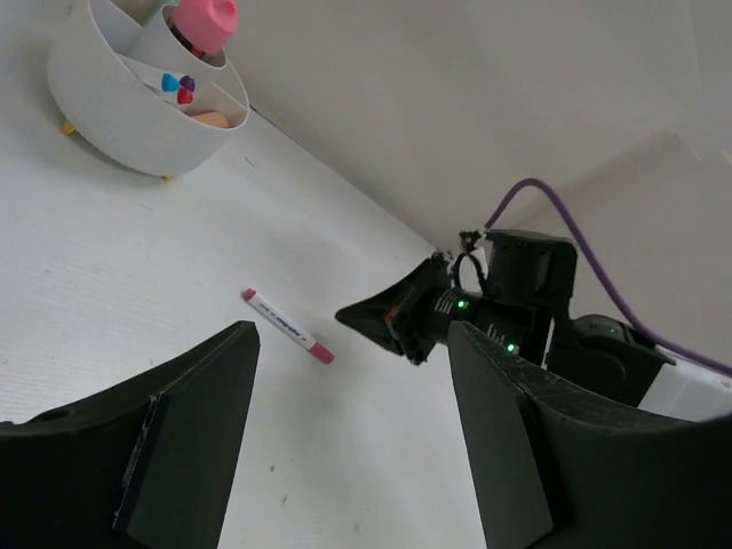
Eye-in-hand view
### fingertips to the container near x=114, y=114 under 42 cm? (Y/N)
Y

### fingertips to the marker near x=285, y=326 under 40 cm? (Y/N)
Y

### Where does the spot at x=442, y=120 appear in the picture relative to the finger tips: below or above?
above

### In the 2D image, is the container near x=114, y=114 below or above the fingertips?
above

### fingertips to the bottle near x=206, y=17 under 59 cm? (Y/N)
Y

